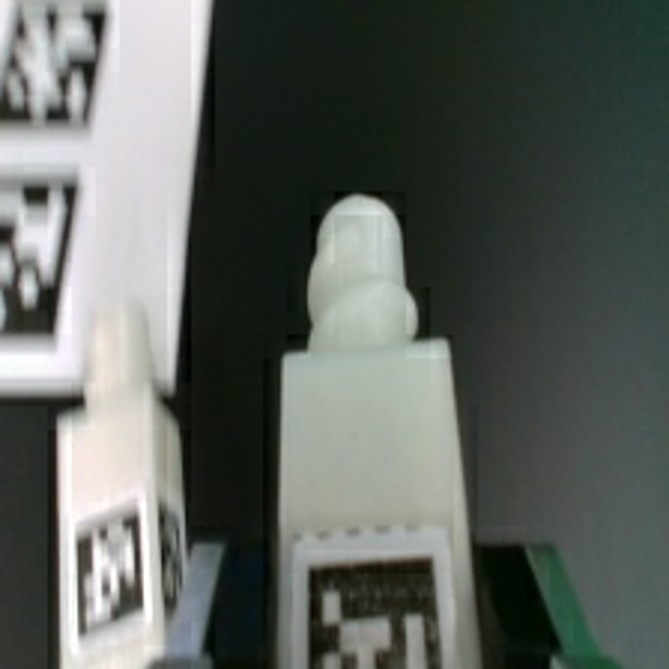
<question>How far does the camera sit from the point at x=207, y=324?</question>
<answer>19.4 cm</answer>
<question>Determine whether the point at x=631, y=401 is positioned at a distance of less than 30 cm from the camera. Return a boolean.</question>
<answer>true</answer>
<question>Are the camera and the point at x=255, y=416 separated by more than 36 cm? Return a boolean.</question>
<answer>false</answer>
<question>how far away is the point at x=204, y=279 from the camera in this shot</question>
<answer>19.8 cm</answer>
<question>At what distance from the camera does the point at x=43, y=204 appear?</question>
<answer>20.5 cm</answer>
<question>Check: the point at x=610, y=213 nearer than 40 cm to camera? Return a boolean.</question>
<answer>true</answer>
<question>What's the depth of the point at x=512, y=219 in this frame?</question>
<answer>20.5 cm</answer>
<question>Straight-line distance, the point at x=204, y=279 to the point at x=631, y=401?</question>
<answer>17.5 cm</answer>
